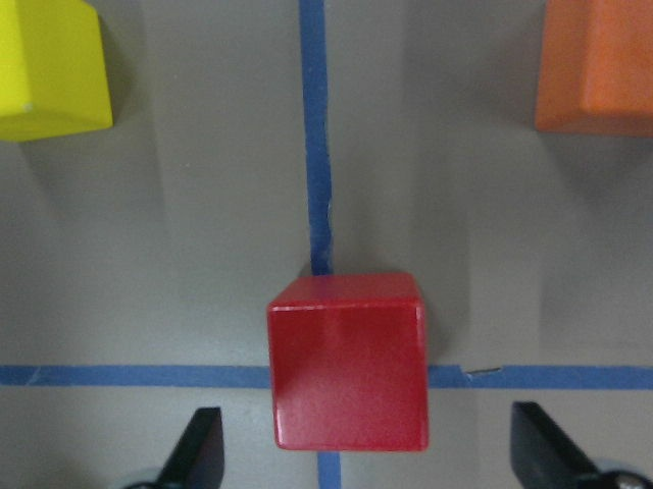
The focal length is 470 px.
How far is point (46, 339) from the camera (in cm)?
21.8
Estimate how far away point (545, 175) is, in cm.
18.0
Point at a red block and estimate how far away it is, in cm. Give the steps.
Location: (348, 350)
Opposite edges: (270, 367), (424, 361)
Size in pixels = √((424 - 270)² + (367 - 361)²) = 154 px
Real size ≈ 4.9 cm
Distance = focal length · real size / size in pixels = 470 · 4.9 / 154 = 15.0 cm
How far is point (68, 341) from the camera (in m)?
0.216
